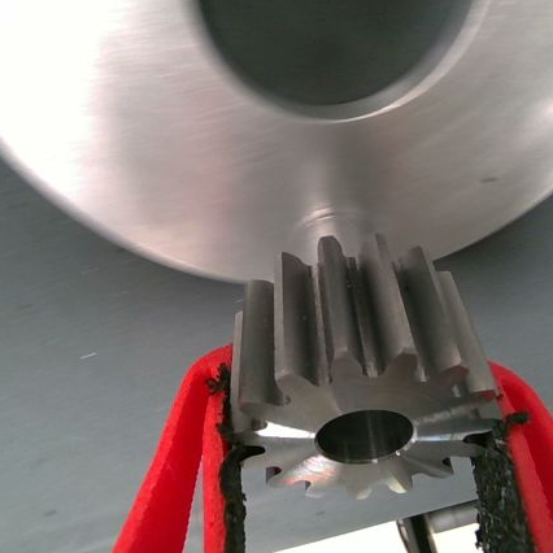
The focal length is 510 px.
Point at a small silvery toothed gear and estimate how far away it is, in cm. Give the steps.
Location: (362, 383)
Endpoints: (234, 367), (488, 367)
Size in pixels = 488 − 234 = 254 px
Real size ≈ 3.7 cm
Depth = focal length × real size / size in pixels = 510 × 3.7 / 254 = 7.4 cm
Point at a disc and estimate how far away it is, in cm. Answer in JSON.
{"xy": [226, 98], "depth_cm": 9.1}
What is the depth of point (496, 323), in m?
0.151
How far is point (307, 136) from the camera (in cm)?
9.8
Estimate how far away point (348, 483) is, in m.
0.086
